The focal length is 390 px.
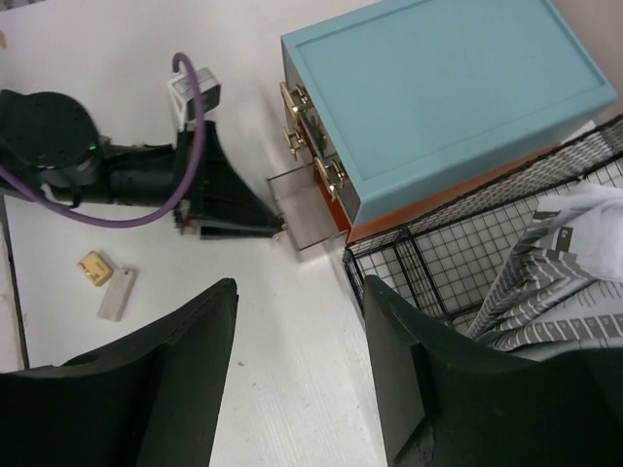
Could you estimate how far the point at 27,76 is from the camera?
0.48 meters

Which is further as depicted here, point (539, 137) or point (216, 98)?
point (216, 98)

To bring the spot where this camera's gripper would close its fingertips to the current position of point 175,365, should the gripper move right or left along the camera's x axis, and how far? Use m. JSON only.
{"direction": "left", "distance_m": 0.025}

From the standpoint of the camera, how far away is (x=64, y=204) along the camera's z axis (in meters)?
0.36

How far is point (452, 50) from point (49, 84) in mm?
477

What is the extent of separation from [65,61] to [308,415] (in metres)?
0.52

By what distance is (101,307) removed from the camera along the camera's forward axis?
15.71 inches

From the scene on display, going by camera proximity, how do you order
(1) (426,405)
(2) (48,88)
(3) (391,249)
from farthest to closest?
(2) (48,88) > (3) (391,249) > (1) (426,405)

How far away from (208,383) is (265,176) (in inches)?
14.02

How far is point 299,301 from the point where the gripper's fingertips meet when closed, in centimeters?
26.6

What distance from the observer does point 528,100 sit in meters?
0.31

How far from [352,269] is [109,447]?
36.4 centimetres

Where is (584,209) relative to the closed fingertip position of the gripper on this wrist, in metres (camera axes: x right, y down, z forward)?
(0.143, -0.033, 0.045)

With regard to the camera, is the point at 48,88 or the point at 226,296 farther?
the point at 48,88

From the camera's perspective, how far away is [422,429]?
71mm

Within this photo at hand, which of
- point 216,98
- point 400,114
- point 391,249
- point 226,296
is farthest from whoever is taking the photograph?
point 391,249

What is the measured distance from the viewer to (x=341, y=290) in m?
0.41

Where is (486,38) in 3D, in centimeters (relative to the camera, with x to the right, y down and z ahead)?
(14.6, -16.8, 32.2)

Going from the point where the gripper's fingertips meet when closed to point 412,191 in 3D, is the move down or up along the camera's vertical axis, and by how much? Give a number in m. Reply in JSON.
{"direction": "up", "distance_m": 0.055}

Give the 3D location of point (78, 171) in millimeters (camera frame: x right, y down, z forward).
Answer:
(-172, -47, 280)

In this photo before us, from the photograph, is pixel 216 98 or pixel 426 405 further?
pixel 216 98

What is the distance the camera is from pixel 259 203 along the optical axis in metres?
0.38

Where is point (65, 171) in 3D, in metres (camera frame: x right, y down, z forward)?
(-0.177, -0.046, 0.273)

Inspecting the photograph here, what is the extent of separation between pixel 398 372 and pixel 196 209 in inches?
11.30

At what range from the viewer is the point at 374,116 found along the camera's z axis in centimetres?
30.3

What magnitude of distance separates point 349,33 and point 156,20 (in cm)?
31.9

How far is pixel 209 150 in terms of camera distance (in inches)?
14.50
